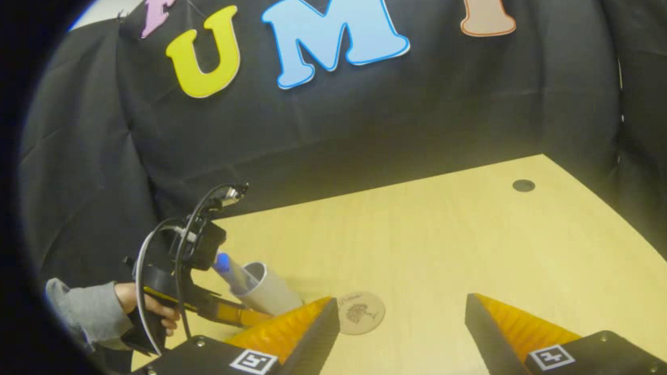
does the camera sit more than 0.4 m from the surface at column 261, row 127
Options: Yes | No
Yes
Tell me whether the desk at column 449, row 247 is closer to the camera than the coaster at column 361, row 312.
Options: No | Yes
No
Estimate the true distance between the desk at column 449, row 247 and the surface at column 261, row 127.
Options: 0.62 m | 0.32 m | 1.19 m
0.62 m
